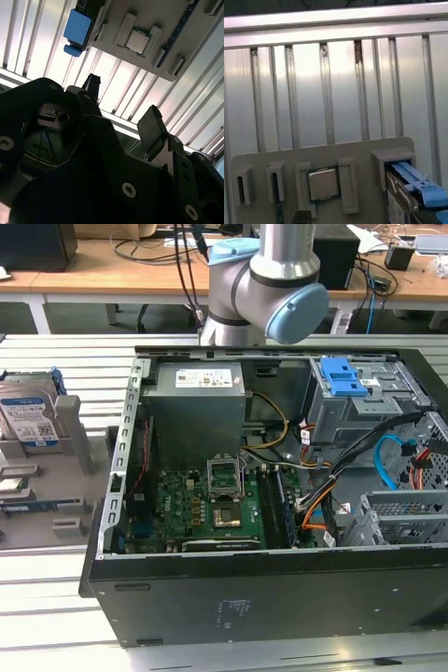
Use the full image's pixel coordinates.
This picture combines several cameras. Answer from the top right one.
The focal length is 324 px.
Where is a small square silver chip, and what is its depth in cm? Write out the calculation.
Position in the image: (322, 184)
Edges: (321, 169), (325, 200)
Apparent span = √((325 − 321)² + (200 − 169)²) = 31 px
Physical span ≈ 3.4 cm
Depth = focal length × physical span ÷ apparent span = 324 × 3.4 ÷ 31 = 35.5 cm
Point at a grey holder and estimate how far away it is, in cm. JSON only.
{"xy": [363, 153], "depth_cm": 36.4}
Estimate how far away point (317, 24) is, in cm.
37.5
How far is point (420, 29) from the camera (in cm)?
37.7
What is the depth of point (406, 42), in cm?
37.7
